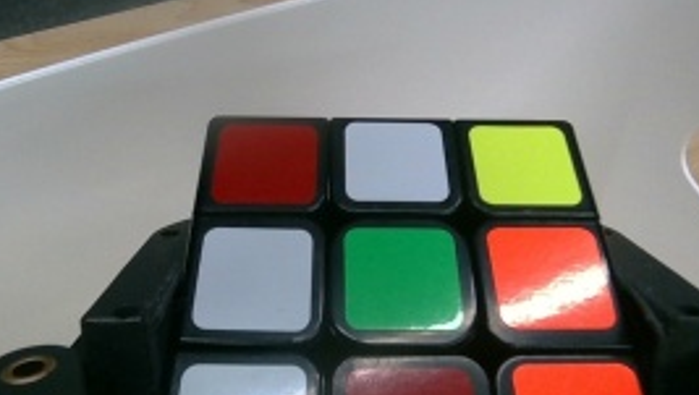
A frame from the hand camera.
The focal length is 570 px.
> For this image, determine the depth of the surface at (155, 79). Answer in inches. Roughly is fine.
5 inches.
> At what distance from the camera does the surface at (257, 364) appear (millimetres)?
71 millimetres.
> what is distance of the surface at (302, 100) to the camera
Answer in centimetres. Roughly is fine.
16 centimetres.
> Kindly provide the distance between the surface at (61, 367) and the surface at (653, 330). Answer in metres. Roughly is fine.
0.07 metres.
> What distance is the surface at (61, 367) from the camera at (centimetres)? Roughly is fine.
6 centimetres.
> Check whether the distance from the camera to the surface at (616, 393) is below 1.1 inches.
No.
